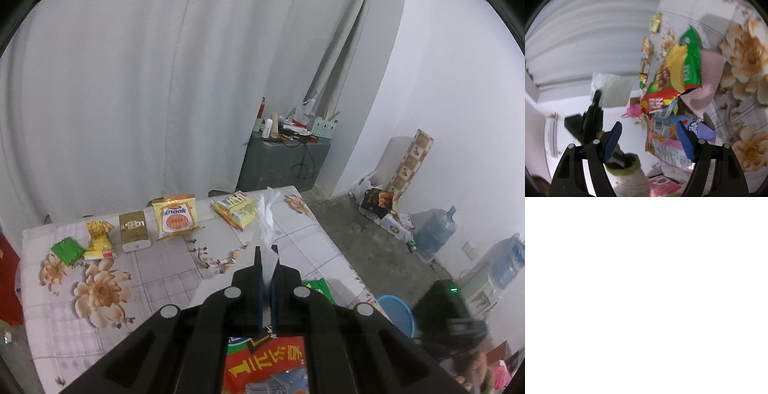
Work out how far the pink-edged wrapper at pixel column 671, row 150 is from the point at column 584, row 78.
141.7 centimeters
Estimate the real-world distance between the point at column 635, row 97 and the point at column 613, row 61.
66.5 centimeters
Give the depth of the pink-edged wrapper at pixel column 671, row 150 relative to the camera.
18.4 centimeters
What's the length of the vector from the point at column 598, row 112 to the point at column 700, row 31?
32.2 centimeters
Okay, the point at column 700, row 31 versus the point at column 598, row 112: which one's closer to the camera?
the point at column 700, row 31
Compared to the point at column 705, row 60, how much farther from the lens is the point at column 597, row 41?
61.4 centimeters
